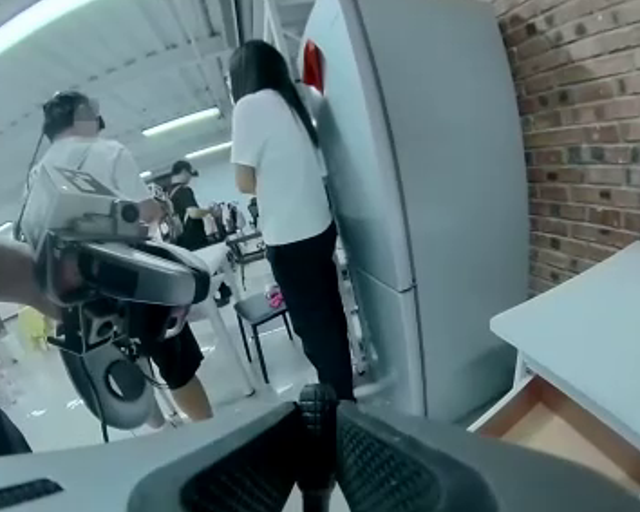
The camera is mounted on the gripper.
Input: Estimate the real-world distance between the point at (360,494) and the point at (123,225). In metres, please. Reply in plain English.
Output: Estimated: 0.271 metres.
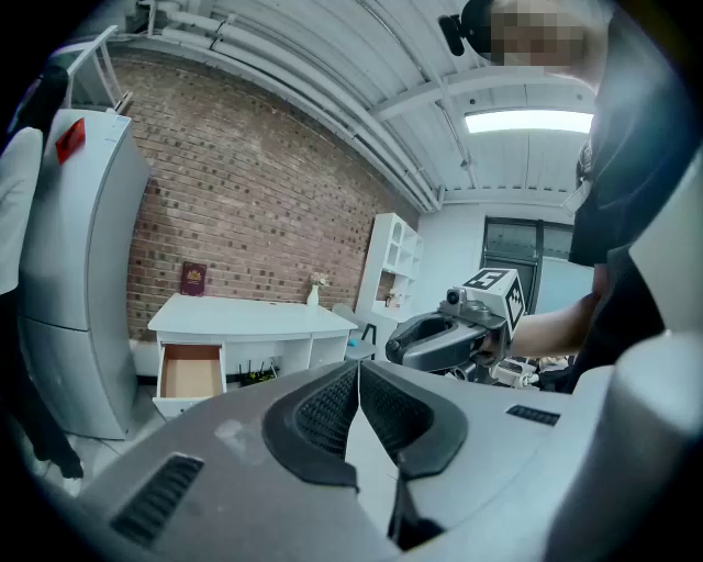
Input: Estimate the real-world distance between the point at (417,397) and the point at (256,231). In metres, please. Reply in plain English.
Output: Estimated: 1.398 metres.
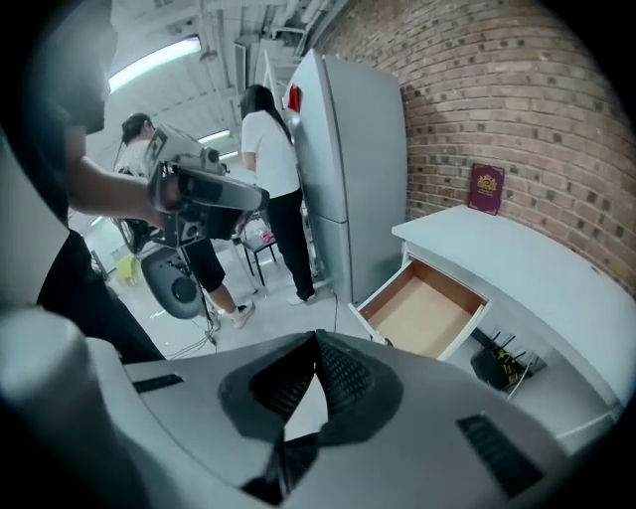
Input: Estimate the real-world distance between the point at (250,167) and the point at (391,315). In metres, please. Reply in plain English.
Output: Estimated: 1.007 metres.
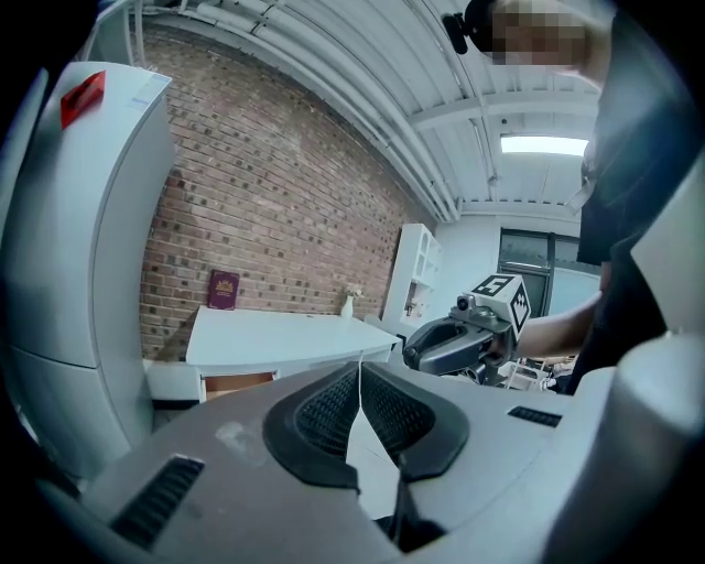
Input: Estimate the real-world distance between the point at (383,250) and the point at (252,347). In metres, please. Reply in plain English.
Output: Estimated: 1.573 metres.
